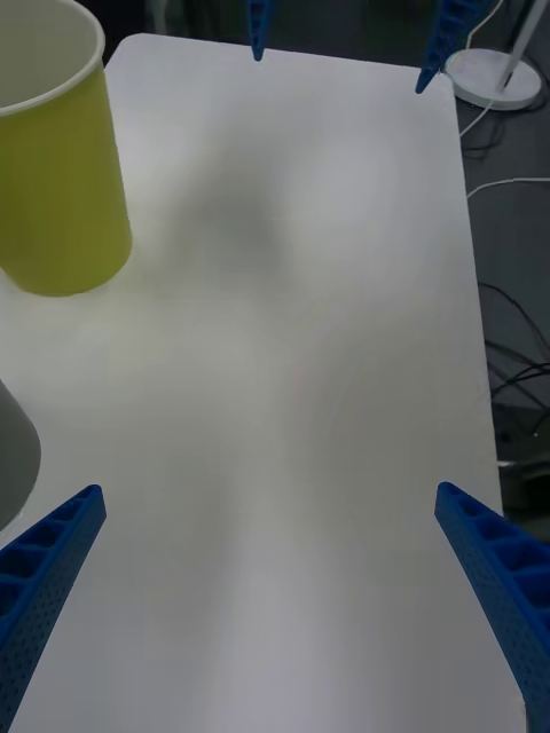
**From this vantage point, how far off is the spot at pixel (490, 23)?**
244.5 cm

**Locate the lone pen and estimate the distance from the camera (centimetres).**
not found

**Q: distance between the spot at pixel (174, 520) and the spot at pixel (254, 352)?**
19.4 cm

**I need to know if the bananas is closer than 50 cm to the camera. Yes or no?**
not in view

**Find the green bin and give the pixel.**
(59, 173)

